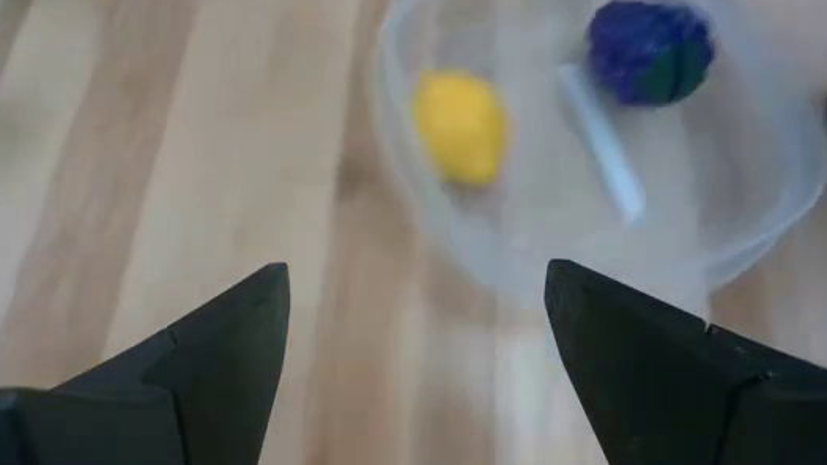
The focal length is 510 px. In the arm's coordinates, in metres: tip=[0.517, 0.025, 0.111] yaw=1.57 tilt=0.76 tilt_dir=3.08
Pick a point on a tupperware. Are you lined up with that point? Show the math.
Tupperware: at (747, 221)
Spot straight below the gripper: (382, 343)
Offset right in the picture ≈ 0.176 m
Offset up in the picture ≈ 0.056 m
Picture right, in the arm's axes = (cos(yaw), sin(yaw)) = (cos(1.57), sin(1.57)) = (0.001, 1.000)
Picture up, in the arm's axes = (-sin(yaw), cos(yaw)) = (-1.000, 0.001)
Move = offset right × picture right + offset up × picture up = 0.176 × (0.001, 1.000) + 0.056 × (-1.000, 0.001) = (-0.056, 0.176) m
New position = tip + move = (0.517, 0.025) + (-0.056, 0.176) = (0.461, 0.201) m
Distance to move = √((-0.056)² + 0.176²) = 0.185 m
Lined up (within 0.02 m)? 0.185 ≥ 0.02, so no
